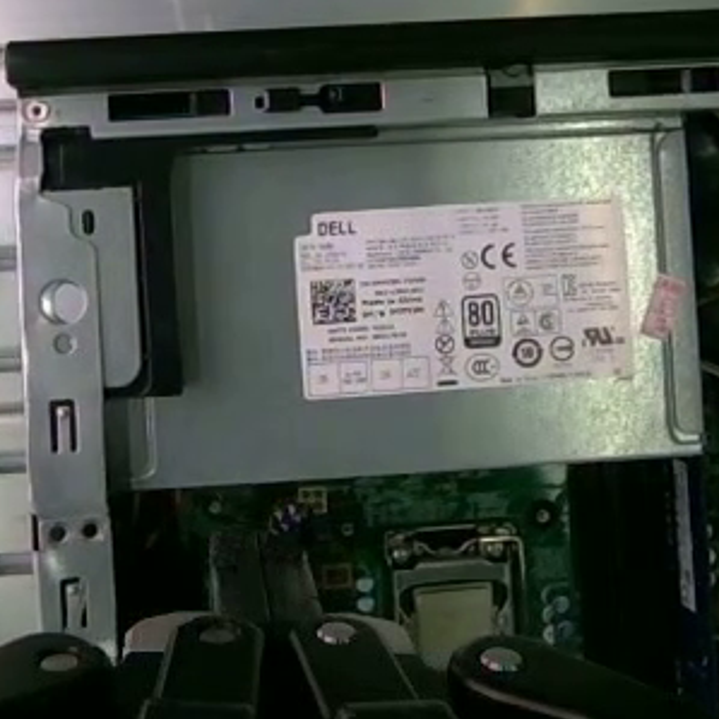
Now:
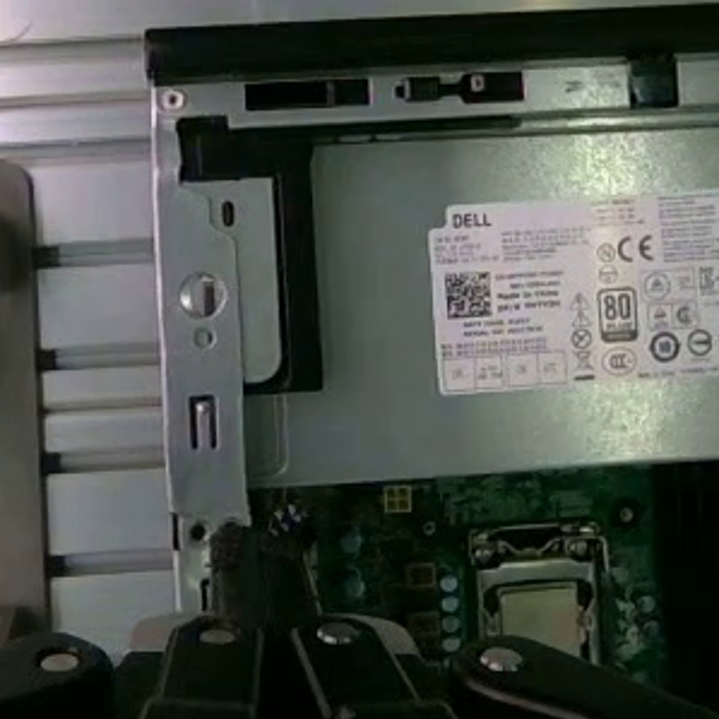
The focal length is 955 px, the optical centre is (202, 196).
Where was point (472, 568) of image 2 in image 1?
[389, 569]
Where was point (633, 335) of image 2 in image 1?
[496, 341]
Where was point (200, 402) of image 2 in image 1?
[60, 407]
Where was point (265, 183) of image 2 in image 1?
[125, 193]
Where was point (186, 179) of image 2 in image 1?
[47, 188]
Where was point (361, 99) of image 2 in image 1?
[222, 110]
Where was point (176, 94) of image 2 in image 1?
[40, 106]
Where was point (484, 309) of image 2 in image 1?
[349, 315]
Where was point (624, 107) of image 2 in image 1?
[482, 117]
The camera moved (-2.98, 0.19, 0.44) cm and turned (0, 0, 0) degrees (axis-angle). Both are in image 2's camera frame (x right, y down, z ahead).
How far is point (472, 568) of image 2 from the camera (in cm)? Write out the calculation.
Same point in image 1: (389, 569)
Lens distortion: small
Corrected for the turn = (389, 569) rotated by (0, 0, 0) degrees = (389, 569)
Shift in x = 389 - 472 = -83 px
Pixels from centre = 389 - 202 = 187 px
Depth = (focal length * move right - pixels from centre * move ahead) / shift = (955 * (-2.98) - 187 * 0.44) / (-83) = (-2845.9 - 82.28) / (-83) = -2928.18 / (-83) = 35.3 cm
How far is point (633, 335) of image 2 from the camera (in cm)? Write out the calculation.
Same point in image 1: (496, 341)
Lens distortion: small
Corrected for the turn = (496, 341) rotated by (0, 0, 0) degrees = (496, 341)
Shift in x = 496 - 633 = -137 px
Pixels from centre = 496 - 202 = 294 px
Depth = (focal length * move right - pixels from centre * move ahead) / shift = (955 * (-2.98) - 294 * 0.44) / (-137) = (-2845.9 - 129.36) / (-137) = -2975.26 / (-137) = 21.7 cm
